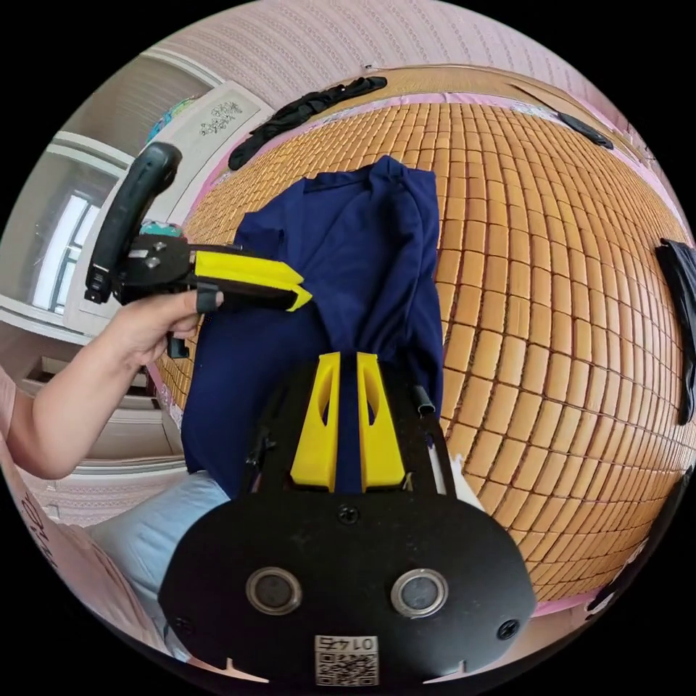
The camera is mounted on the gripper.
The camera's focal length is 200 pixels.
Report the depth value at the surface at (499, 400). Answer in cm.
13.2 cm
What's the distance to the surface at (429, 340) from the camera position, in cm?
15.8 cm
how far away is the surface at (238, 326) from the camera in this shot
Answer in cm.
27.3 cm
What's the z-distance of the surface at (307, 428) from the camera, in cm?
7.3 cm
Tell me how far into the scene the surface at (365, 328) sits, measured from the camera. Answer in cm.
18.9 cm
